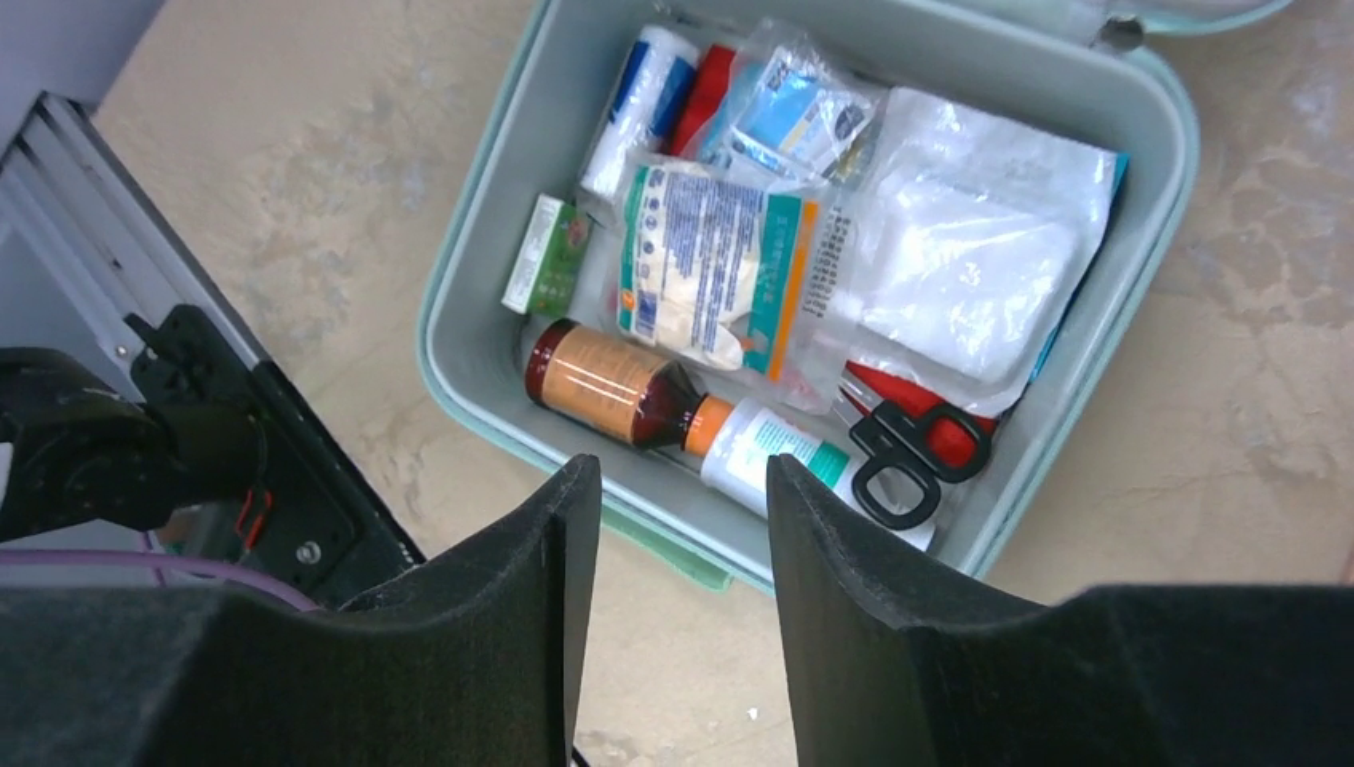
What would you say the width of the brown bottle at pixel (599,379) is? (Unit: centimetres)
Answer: 4.2 centimetres
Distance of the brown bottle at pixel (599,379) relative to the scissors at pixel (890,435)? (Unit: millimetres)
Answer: 130 millimetres
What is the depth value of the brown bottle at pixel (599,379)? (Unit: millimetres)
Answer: 317 millimetres
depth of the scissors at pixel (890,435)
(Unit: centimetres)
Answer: 28.9 centimetres
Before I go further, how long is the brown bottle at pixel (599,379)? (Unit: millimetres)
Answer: 94 millimetres
